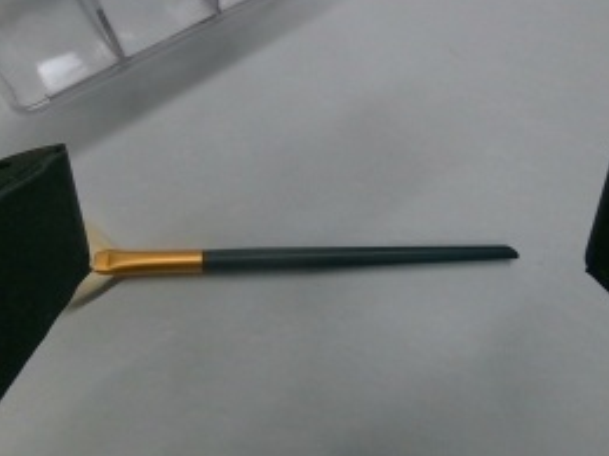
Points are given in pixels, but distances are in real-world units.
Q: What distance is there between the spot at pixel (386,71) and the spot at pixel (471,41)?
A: It's about 0.039 meters.
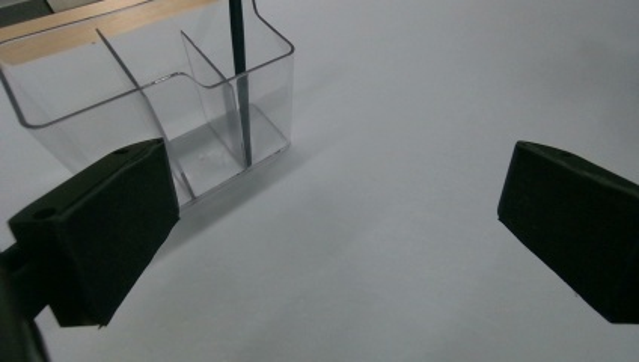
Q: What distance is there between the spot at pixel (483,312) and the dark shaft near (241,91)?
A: It's about 0.193 meters.
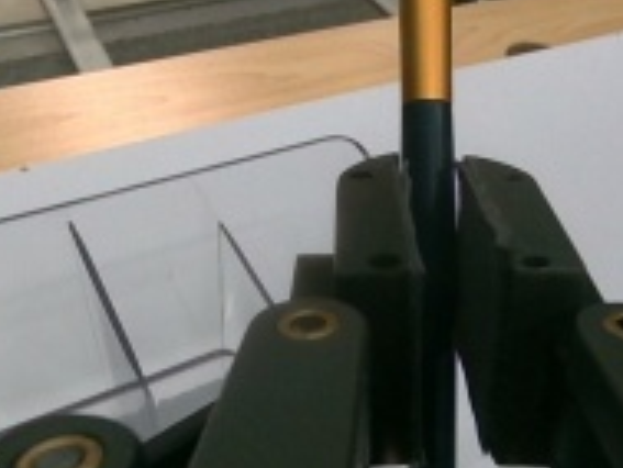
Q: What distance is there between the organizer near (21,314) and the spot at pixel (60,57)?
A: It's about 1.511 meters.
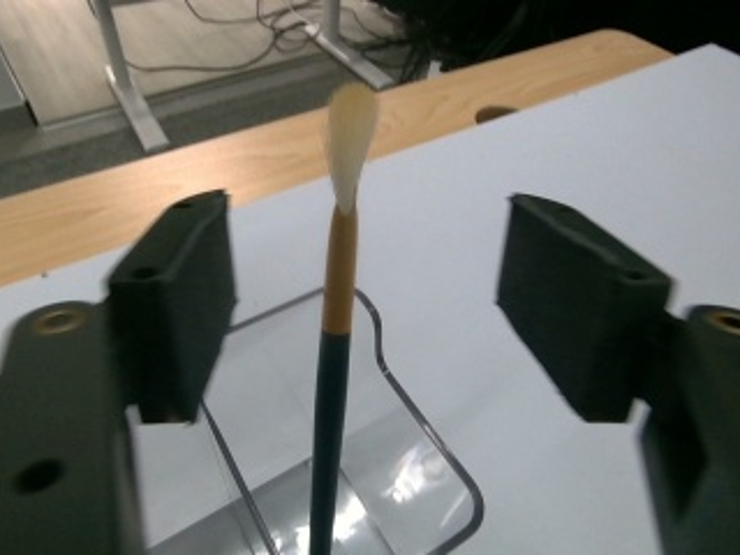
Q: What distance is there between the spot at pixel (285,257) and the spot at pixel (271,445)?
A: It's about 0.107 meters.
